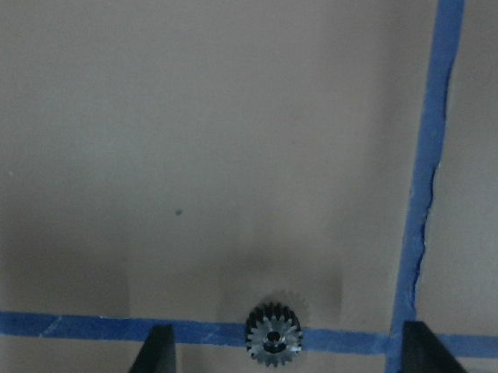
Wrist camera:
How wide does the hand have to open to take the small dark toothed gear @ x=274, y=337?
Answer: Around 2.2 cm, I'd say.
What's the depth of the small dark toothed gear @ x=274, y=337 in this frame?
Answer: 16.2 cm from the camera.
